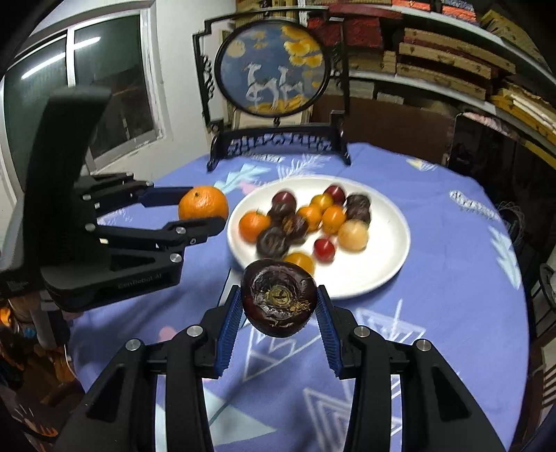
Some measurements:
[INFO] sensor-to-spot at (127, 143) distance: 1035 millimeters
[INFO] line length the spot at (375, 90) to the spot at (387, 134): 280 millimeters
[INFO] the spot at (402, 171) distance from the spot at (127, 143): 1489 millimeters
